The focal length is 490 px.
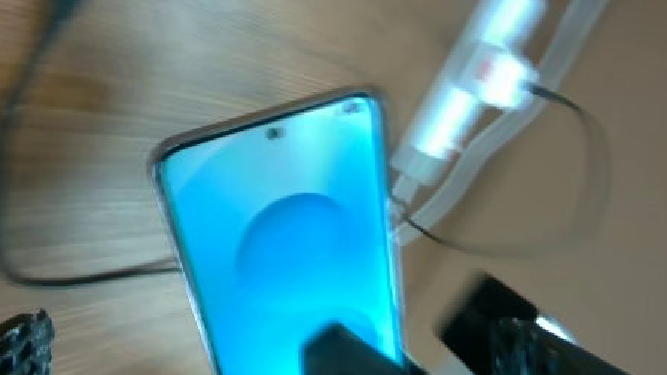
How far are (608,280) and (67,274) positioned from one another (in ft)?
2.495

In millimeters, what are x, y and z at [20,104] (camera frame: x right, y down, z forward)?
(-122, -32, 174)

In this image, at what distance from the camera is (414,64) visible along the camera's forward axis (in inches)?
15.80

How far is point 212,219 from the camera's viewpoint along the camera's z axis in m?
0.140

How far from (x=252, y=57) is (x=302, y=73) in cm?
4.8

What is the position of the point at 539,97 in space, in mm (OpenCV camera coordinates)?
(313, -139, 770)

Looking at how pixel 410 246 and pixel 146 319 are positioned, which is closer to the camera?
pixel 146 319

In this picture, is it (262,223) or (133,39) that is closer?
(262,223)

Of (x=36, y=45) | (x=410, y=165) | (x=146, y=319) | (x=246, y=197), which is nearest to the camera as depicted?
(x=246, y=197)

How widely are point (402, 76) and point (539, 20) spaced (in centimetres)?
26.7

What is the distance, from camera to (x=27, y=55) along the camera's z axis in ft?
0.546

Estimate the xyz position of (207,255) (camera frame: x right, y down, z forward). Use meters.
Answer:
(-0.038, 0.020, 0.143)

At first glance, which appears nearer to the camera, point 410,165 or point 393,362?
point 393,362

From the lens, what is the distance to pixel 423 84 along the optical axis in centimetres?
43.3

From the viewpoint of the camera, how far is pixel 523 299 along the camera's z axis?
0.753 ft

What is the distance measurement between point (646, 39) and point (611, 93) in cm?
8.5

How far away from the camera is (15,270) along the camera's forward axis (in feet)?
0.708

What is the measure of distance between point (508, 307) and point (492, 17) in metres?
0.311

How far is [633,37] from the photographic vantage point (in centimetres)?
74.4

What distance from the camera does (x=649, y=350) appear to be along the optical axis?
2.423 ft

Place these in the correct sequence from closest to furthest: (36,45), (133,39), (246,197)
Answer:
(246,197) → (36,45) → (133,39)

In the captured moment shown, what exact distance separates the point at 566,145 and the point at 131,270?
716 millimetres

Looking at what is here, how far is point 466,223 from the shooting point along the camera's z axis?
874mm
